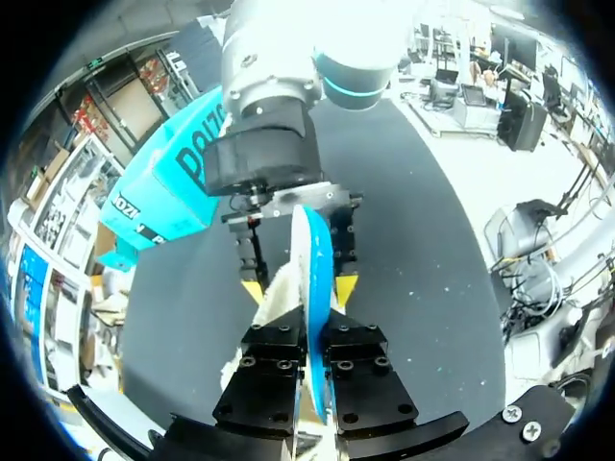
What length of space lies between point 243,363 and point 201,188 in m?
0.34

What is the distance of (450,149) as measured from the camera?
124.8cm

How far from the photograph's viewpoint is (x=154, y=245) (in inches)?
13.48

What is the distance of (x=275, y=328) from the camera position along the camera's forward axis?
0.09 m

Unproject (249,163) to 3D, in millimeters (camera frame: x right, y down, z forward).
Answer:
(-35, -39, 102)

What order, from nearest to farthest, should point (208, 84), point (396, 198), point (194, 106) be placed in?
point (396, 198) → point (194, 106) → point (208, 84)

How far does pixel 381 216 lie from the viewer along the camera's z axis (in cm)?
25.5

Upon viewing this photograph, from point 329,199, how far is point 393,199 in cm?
14.5

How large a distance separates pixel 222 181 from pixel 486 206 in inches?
57.75

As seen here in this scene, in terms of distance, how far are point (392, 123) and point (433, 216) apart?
0.25 m

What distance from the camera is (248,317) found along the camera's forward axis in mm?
226

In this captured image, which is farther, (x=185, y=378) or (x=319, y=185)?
(x=185, y=378)

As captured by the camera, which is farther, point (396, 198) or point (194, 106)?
point (194, 106)

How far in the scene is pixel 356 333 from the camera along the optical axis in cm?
8.2

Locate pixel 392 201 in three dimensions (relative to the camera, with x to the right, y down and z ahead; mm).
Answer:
(110, -48, 263)

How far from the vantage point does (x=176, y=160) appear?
0.857 feet

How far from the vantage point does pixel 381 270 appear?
0.22 metres

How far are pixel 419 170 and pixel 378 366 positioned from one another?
304 mm

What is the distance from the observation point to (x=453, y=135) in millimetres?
1323

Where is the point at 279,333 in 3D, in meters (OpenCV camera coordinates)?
(-0.015, 0.044, 0.082)

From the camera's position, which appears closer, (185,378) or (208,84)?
(185,378)

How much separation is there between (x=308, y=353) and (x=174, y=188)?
30.3cm

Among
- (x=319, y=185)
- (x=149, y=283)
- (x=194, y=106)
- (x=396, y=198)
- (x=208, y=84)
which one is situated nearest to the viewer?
(x=319, y=185)
